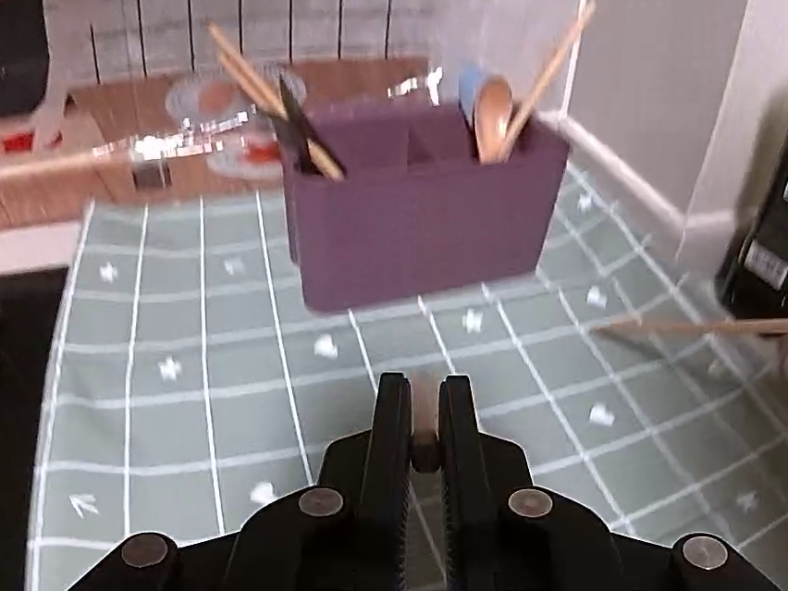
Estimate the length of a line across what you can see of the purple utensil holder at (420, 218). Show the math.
Physical span ≈ 13.3 cm
Edges: (419, 105), (439, 291)
Span in the image = √((439 - 419)² + (291 - 105)²) = 187 px
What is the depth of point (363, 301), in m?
0.38
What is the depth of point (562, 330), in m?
0.38
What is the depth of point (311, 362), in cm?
33.9
